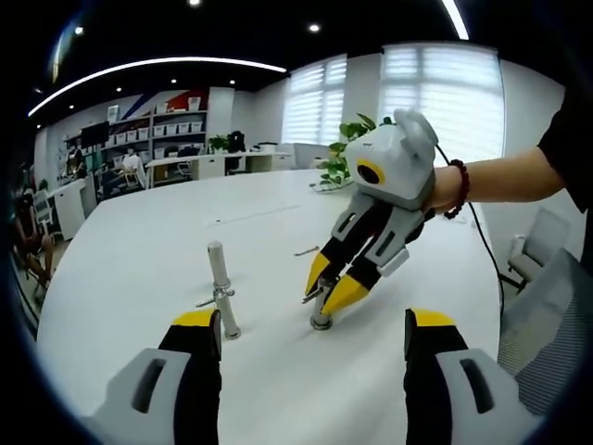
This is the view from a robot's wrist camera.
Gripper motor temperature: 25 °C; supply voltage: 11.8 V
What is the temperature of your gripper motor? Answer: 25 °C.
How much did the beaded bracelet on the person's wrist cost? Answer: I can't tell what the bracelet cost from a photo.
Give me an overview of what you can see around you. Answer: I see a large white table with metal pins on it, and a person's arm working a grey and black gripper with yellow tips at one of them. My own two yellow-tipped fingers show at the bottom of the view. Behind the table are shelves, desks, a green plant and bright windows with blinds.
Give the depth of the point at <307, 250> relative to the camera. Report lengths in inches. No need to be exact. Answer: I'd say 14 inches.
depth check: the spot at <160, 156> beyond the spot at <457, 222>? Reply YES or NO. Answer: YES
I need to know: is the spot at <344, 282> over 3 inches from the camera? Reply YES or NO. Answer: YES
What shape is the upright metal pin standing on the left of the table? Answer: A slim cylinder.
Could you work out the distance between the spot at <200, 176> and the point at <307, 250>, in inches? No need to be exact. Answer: Looks like 110 inches.
